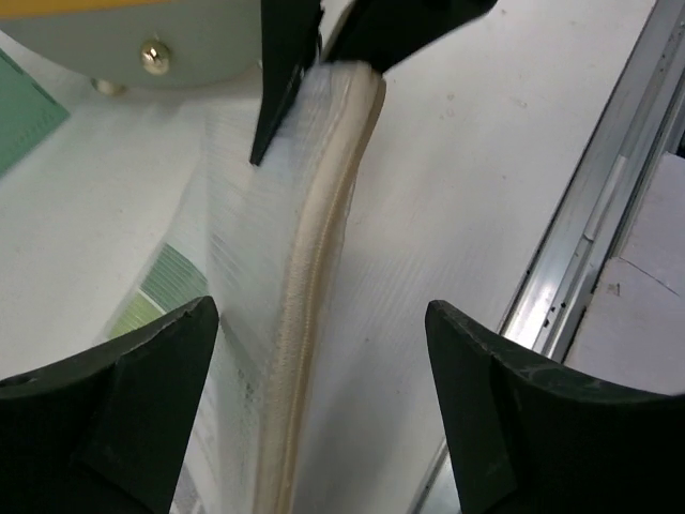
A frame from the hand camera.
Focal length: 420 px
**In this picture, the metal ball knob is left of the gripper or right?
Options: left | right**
left

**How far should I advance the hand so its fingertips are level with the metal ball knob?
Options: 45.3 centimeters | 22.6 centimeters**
22.6 centimeters

